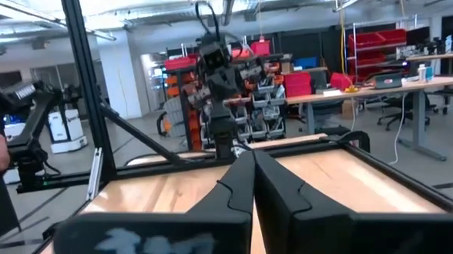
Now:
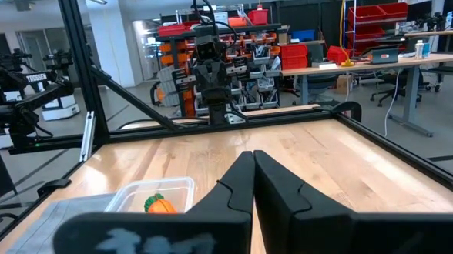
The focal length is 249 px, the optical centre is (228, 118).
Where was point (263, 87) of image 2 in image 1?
[269, 115]
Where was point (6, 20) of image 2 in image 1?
[22, 58]
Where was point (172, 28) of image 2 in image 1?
[178, 61]
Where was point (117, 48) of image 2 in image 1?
[125, 81]
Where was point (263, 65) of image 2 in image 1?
[268, 93]
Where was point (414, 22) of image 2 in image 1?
[414, 47]
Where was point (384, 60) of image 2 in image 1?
[387, 85]
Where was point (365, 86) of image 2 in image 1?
[371, 110]
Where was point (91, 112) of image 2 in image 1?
[98, 149]
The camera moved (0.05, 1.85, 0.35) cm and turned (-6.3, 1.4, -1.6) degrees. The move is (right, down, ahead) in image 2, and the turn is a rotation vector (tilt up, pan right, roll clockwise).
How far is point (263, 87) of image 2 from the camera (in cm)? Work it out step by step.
Match in image 1: (269, 115)
Lens distortion: small
With the camera's turn undone = (269, 115) rotated by (6.3, -1.4, 1.6) degrees = (263, 89)
Disparity in y = 89 - 87 = 2 px, too small to triangulate
Estimated depth ≈ 243.9 cm
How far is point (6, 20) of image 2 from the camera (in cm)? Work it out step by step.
Match in image 1: (22, 58)
Lens distortion: small
With the camera's turn undone = (22, 58) rotated by (6.3, -1.4, 1.6) degrees = (6, 20)
Disparity in x = 6 - 6 = 0 px, too small to triangulate
Estimated depth ≈ 467.5 cm
